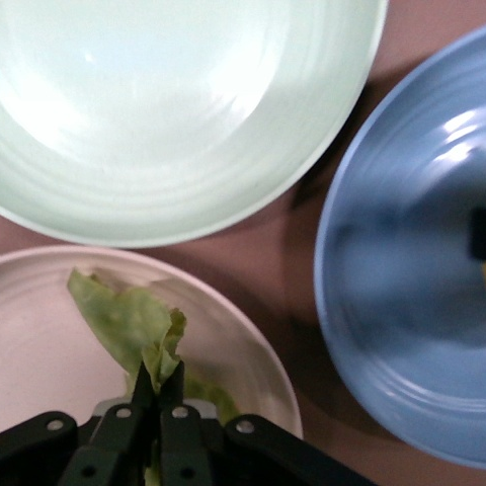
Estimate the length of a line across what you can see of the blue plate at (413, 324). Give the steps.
Actual size ≈ 15.8 cm
Edges: (411, 74), (411, 442)
Size in pixels = 442 - 74 = 368 px
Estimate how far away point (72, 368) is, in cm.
19.0
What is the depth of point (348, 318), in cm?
18.4
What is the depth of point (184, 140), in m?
0.17
